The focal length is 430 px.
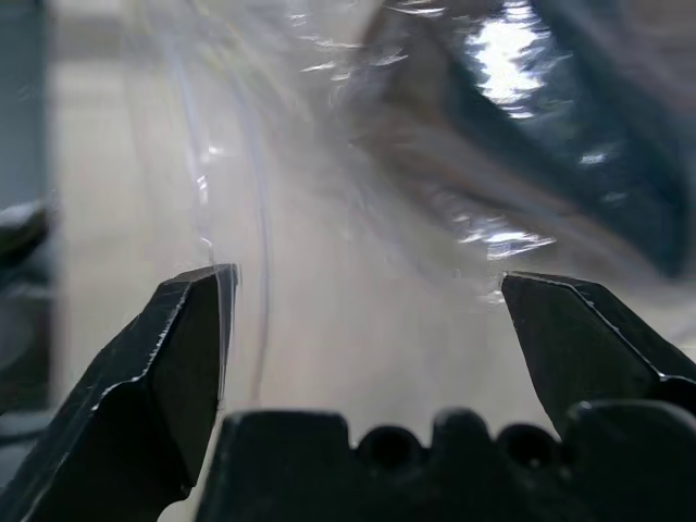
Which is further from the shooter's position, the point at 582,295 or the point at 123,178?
the point at 123,178

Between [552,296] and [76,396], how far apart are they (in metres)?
0.080

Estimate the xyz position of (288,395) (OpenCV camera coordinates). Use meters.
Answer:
(-0.021, 0.053, 0.168)

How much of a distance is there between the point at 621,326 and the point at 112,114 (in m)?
0.273

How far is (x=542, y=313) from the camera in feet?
0.280

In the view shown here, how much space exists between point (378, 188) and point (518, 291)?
5.21 inches

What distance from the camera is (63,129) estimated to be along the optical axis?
24.5 cm

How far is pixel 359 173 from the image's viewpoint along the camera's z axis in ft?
0.735

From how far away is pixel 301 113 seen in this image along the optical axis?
0.805 feet

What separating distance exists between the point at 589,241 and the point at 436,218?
0.216 ft

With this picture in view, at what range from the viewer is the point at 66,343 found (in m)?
0.183

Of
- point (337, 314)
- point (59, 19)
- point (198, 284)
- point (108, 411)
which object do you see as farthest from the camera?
point (59, 19)

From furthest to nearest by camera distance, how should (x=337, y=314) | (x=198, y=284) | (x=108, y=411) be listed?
(x=337, y=314)
(x=198, y=284)
(x=108, y=411)

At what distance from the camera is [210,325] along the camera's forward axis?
80mm

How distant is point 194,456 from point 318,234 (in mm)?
146

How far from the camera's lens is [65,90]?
0.261 metres

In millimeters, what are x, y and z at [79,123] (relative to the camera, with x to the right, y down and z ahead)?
(-153, -79, 247)

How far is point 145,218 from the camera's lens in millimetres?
213

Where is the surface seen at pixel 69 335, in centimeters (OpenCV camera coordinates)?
(-11.9, 3.3, 18.5)

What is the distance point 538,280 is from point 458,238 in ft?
0.377

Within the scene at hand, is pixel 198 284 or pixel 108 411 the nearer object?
pixel 108 411

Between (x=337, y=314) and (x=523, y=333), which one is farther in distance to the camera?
(x=337, y=314)

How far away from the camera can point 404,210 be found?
0.691 ft
